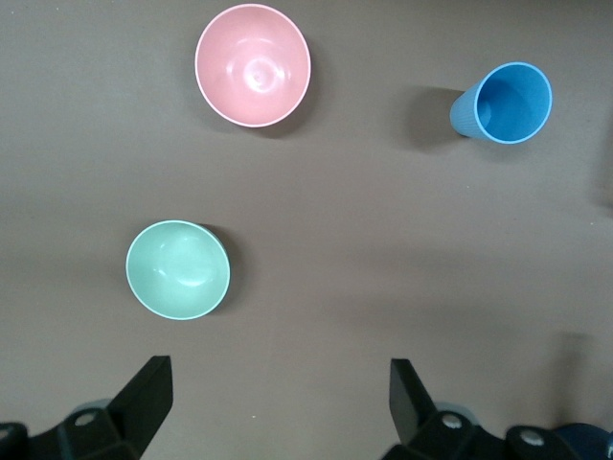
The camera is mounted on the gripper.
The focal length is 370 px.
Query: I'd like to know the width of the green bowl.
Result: 13.2 centimetres.
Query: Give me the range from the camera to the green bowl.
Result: 52.7 centimetres.
